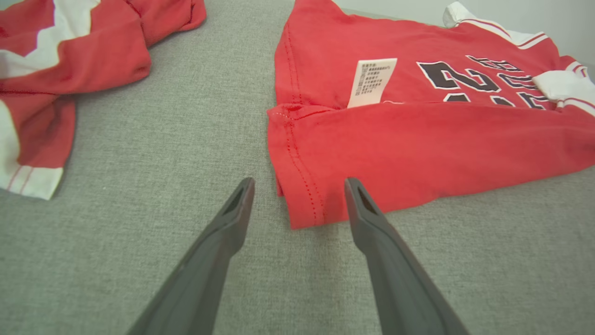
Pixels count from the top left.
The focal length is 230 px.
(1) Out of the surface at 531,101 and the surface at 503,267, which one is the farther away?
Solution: surface at 531,101
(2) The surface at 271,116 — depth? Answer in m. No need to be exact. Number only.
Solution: 0.14
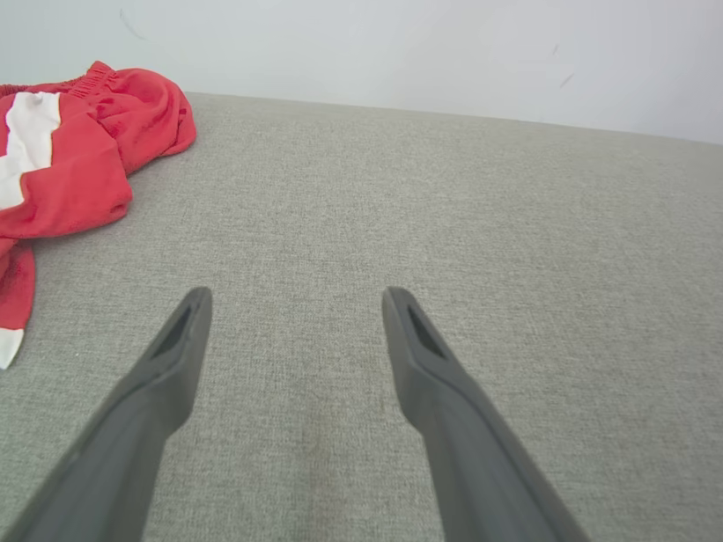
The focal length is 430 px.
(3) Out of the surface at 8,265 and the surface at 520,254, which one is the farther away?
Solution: surface at 520,254
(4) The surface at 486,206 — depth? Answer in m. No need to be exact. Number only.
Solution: 0.28
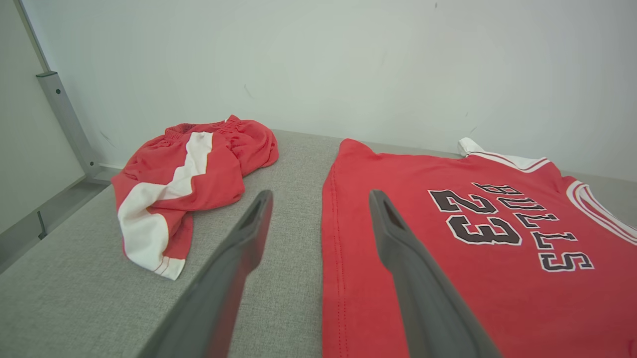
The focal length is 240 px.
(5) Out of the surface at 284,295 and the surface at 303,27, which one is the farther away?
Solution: surface at 303,27
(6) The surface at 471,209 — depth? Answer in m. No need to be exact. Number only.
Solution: 0.29
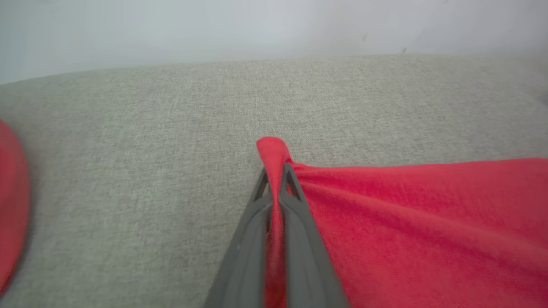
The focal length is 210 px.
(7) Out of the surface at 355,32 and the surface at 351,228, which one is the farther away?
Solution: surface at 355,32
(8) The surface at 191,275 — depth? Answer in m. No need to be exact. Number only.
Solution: 0.08
